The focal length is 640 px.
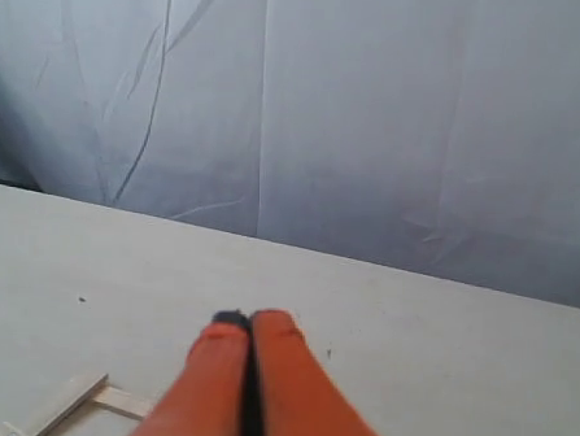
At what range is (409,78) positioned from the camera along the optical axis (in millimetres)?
803

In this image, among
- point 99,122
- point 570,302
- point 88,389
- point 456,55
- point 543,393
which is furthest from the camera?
point 99,122

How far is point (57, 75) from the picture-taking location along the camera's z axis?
972 millimetres

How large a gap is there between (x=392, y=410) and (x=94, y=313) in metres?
0.31

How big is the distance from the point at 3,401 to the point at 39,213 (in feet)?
1.12

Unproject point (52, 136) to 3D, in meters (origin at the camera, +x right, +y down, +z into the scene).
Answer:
(-0.389, -0.133, 1.028)

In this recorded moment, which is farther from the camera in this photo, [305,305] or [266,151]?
[266,151]

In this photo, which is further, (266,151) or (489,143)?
(266,151)

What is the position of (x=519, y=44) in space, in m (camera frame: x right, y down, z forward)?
(0.264, -0.201, 0.751)

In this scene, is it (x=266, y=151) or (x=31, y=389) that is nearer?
(x=31, y=389)

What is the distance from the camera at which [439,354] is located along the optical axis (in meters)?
0.65

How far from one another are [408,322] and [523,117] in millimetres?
291

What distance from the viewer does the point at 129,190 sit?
1021 mm

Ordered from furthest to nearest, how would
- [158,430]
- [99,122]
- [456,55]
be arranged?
[99,122]
[456,55]
[158,430]

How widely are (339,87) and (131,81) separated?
316 mm

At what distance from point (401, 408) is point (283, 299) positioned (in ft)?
0.60

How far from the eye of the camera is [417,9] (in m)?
0.77

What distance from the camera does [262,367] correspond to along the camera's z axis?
0.10m

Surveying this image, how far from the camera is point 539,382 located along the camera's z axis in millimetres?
633

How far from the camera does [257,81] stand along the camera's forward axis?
34.17 inches

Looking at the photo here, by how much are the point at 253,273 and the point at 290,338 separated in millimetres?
648

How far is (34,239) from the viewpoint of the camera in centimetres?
77.5

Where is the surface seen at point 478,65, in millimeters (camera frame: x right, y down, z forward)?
(224, -183, 773)
